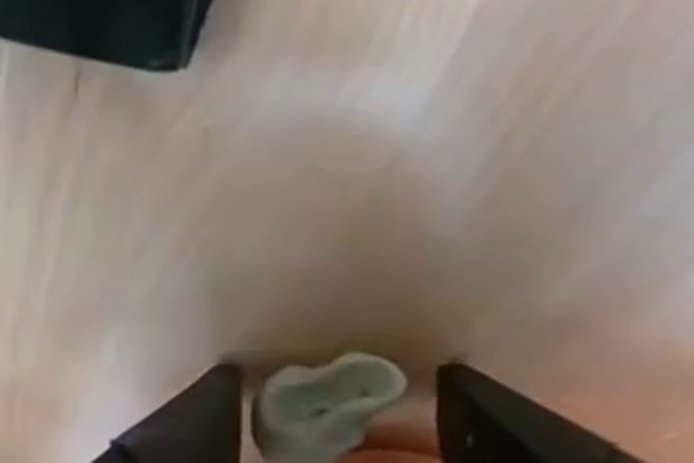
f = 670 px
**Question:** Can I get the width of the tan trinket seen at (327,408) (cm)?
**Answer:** 2.4

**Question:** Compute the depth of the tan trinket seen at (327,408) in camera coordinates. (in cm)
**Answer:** 10.4

